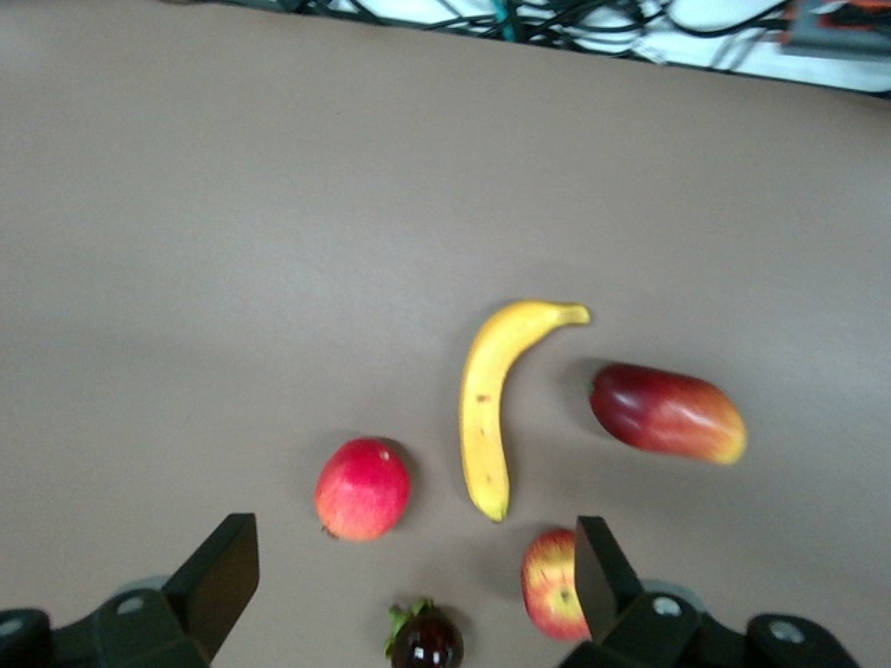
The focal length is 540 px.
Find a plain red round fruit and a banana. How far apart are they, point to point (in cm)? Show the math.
Plain red round fruit: pixel (364, 490), depth ≈ 41.6 cm
Banana: pixel (526, 320), depth ≈ 43.2 cm
Offset in the image plane ≈ 18.3 cm
Depth offset = 43.2 − 41.6 = 1.6 cm
Total distance = √(offset in the image plane² + depth offset²) = √(18.3² + 1.6²) = 18.4 cm
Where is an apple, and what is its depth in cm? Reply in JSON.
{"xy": [552, 604], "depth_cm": 40.0}
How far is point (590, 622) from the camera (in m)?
0.134
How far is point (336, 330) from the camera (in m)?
0.482
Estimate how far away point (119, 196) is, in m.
0.504
